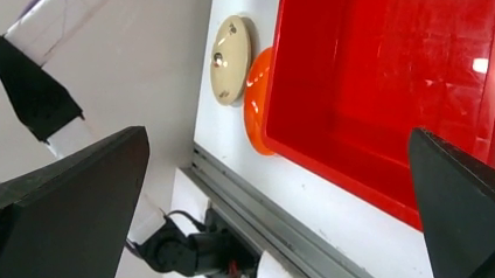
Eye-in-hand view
Q1. How far would the fingers have to move in a straight line to touch the plastic bin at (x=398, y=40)? (in cm)
A1. 32.4 cm

